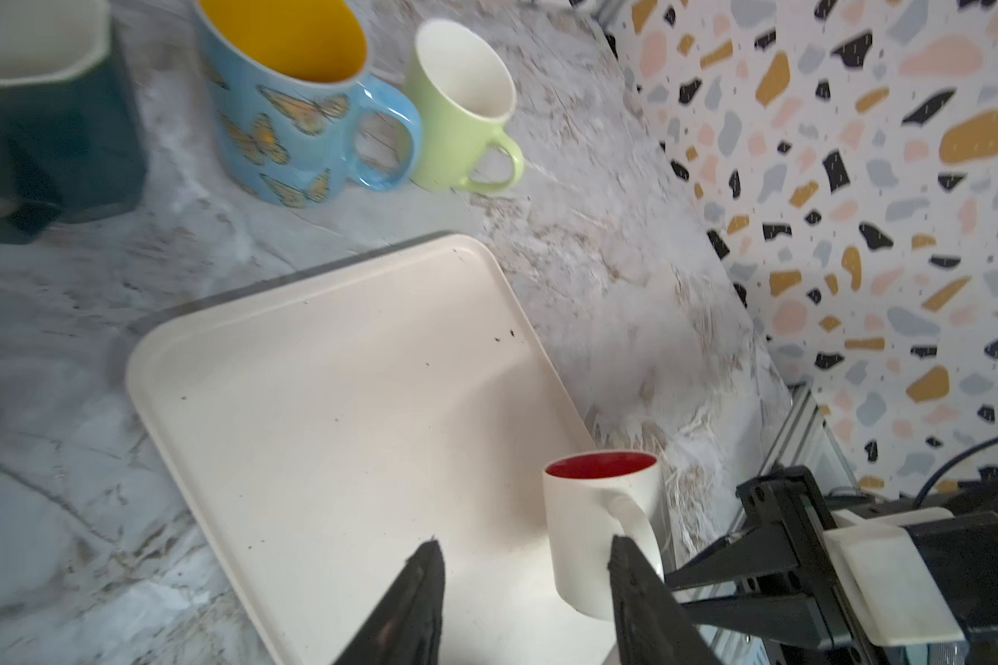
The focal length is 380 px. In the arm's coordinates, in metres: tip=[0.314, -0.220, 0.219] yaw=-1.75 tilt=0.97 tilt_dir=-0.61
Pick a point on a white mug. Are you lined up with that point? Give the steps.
White mug: pixel (598, 530)
Spot straight below the gripper: (366, 533)
Offset right in the image ≈ 0.108 m
Offset up in the image ≈ 0.001 m
Image right, in the arm's axes = (cos(yaw), sin(yaw)) = (cos(-1.75), sin(-1.75)) = (-0.178, -0.984)
Image up, in the arm's axes = (-sin(yaw), cos(yaw)) = (0.984, -0.178)
Move = offset right × image right + offset up × image up = 0.108 × (-0.178, -0.984) + 0.001 × (0.984, -0.178) = (-0.018, -0.106) m
New position = tip + move = (0.314, -0.220) + (-0.018, -0.106) = (0.296, -0.326) m
Distance to move = √((-0.018)² + (-0.106)²) = 0.108 m
Lined up (within 0.02 m)? 0.108 ≥ 0.02, so no
